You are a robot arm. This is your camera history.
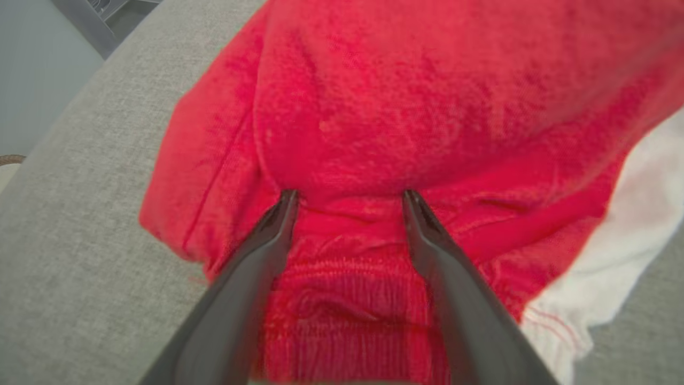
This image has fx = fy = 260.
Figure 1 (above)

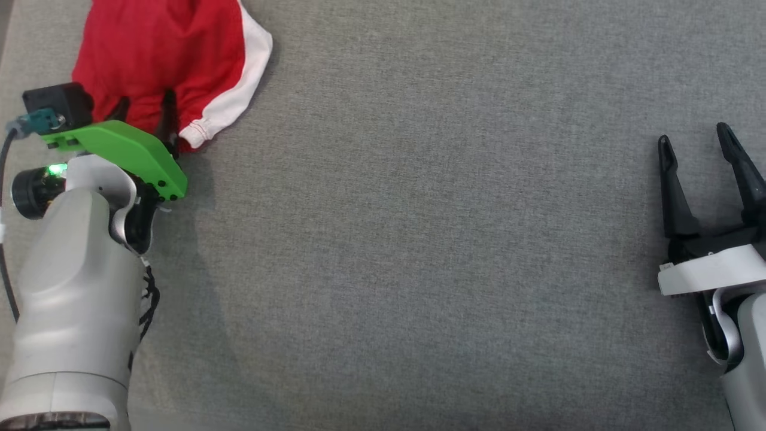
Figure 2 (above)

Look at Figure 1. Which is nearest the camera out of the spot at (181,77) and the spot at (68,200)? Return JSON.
{"result": "spot at (68,200)"}

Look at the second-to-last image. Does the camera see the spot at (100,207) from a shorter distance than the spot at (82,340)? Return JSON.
{"result": false}

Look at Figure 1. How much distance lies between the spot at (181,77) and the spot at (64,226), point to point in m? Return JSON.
{"result_m": 0.086}

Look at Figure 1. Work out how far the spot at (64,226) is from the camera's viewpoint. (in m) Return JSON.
{"result_m": 0.105}

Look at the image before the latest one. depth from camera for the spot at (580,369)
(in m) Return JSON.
{"result_m": 0.075}

